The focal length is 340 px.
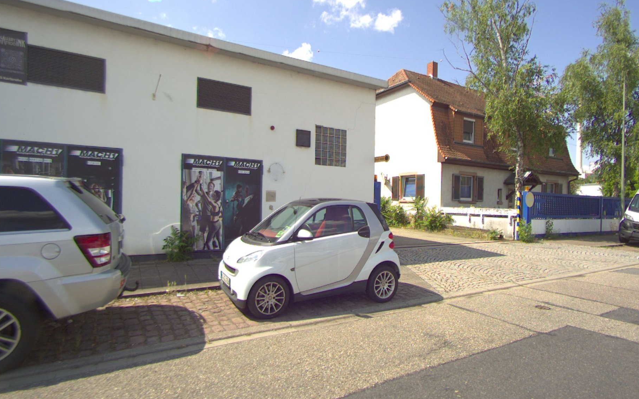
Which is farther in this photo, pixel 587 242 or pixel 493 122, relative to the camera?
pixel 493 122

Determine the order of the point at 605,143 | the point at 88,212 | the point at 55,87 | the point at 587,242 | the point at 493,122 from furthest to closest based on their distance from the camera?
the point at 605,143 > the point at 493,122 > the point at 587,242 > the point at 55,87 > the point at 88,212

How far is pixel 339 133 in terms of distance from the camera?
9.49 metres

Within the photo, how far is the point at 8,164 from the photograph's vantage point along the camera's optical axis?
604 cm

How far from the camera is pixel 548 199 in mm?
15135

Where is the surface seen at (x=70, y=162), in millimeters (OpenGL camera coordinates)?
(-4635, 663, -6483)

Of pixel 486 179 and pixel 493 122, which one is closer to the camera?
pixel 493 122

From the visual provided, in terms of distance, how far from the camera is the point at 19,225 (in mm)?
3111

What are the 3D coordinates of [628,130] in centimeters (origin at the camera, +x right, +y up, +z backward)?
(1650, 352, -1827)

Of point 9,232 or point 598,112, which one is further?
point 598,112

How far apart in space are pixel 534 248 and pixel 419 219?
7860 millimetres

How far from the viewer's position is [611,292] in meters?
5.85

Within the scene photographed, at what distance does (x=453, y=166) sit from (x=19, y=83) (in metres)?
17.6

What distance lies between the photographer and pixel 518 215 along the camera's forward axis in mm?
14125

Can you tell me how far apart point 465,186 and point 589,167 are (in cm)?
813

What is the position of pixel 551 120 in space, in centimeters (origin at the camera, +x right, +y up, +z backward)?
(995, 324, -1469)

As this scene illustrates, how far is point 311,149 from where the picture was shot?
9027 mm

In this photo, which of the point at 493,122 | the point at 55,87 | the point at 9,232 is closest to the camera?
the point at 9,232

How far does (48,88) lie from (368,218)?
6166 millimetres

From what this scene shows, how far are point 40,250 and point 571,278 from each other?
8542 millimetres

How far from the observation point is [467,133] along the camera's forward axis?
1942 centimetres

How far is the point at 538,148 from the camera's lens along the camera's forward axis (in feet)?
49.7

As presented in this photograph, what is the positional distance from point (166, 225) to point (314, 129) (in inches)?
168
